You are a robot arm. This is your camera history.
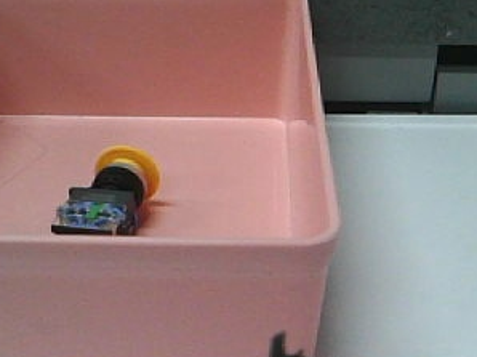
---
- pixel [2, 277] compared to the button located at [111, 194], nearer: Pixel [2, 277].
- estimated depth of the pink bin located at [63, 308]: 282 millimeters.
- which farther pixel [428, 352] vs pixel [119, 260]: Pixel [428, 352].
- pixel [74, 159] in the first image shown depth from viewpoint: 521 millimeters.
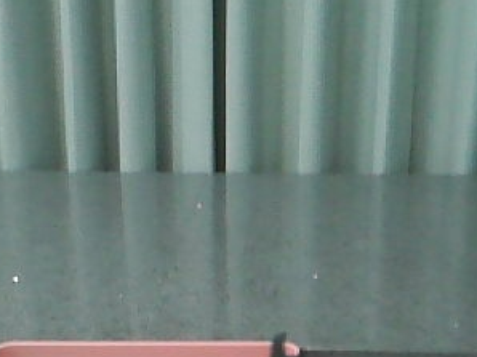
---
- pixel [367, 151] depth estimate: 1237 millimeters.
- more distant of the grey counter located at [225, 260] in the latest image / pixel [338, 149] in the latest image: Pixel [338, 149] in the latest image.
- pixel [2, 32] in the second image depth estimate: 1197 millimeters.
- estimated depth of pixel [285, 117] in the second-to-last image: 566 millimeters.
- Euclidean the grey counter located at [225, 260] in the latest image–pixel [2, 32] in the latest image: 591 millimeters.
